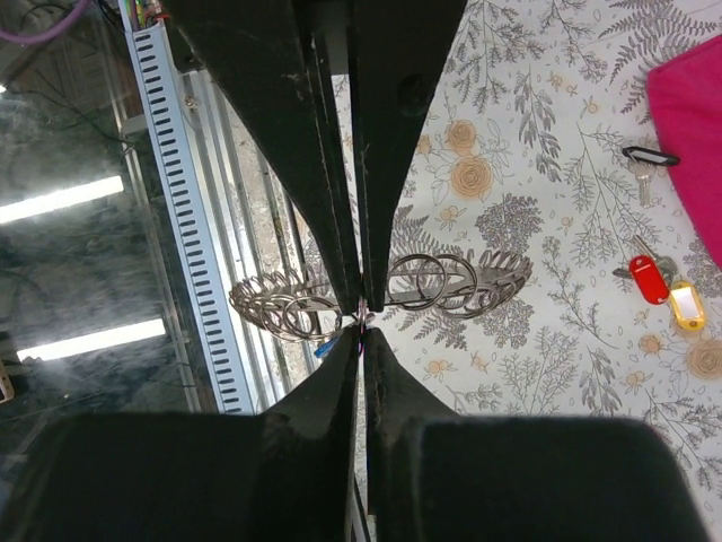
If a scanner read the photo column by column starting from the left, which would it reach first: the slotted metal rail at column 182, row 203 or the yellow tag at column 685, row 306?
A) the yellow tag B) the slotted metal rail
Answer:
B
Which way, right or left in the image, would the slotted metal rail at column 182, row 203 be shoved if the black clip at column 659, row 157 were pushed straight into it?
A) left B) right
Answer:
A
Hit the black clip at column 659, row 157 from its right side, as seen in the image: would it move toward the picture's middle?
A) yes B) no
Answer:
A
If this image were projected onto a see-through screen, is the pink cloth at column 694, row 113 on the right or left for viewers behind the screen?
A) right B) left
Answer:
B
